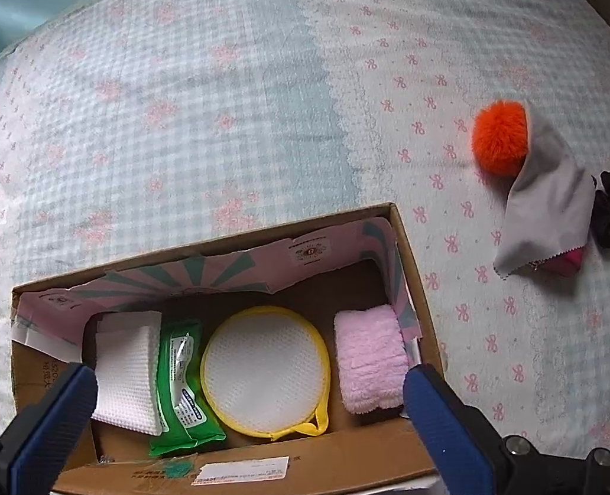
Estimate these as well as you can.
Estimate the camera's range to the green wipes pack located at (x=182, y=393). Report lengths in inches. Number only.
10.5
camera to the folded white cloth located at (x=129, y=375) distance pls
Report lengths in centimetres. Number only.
27.0
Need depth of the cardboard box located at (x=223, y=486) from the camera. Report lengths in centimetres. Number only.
19.5
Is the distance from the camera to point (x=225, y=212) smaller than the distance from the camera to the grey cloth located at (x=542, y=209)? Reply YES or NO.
NO
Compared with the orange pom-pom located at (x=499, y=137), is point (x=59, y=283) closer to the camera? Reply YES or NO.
YES
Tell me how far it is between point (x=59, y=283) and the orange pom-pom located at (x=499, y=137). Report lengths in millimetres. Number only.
393
